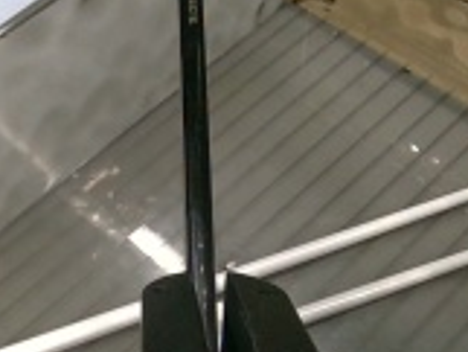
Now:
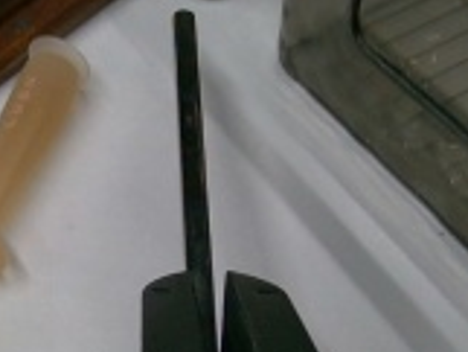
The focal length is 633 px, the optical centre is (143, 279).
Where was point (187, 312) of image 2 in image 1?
on the gripper
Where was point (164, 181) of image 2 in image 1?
out of view
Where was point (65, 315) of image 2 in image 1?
out of view
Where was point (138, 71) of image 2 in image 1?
out of view
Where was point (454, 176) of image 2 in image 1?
out of view
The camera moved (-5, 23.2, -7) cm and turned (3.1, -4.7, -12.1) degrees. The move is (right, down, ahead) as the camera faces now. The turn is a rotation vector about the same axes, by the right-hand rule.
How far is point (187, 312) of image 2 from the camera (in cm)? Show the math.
In image 1: it moves with the camera, so can't triangulate
Depth ~ 9.1 cm
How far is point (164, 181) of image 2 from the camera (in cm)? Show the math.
In image 1: out of view, so can't triangulate
Depth ~ 19.0 cm
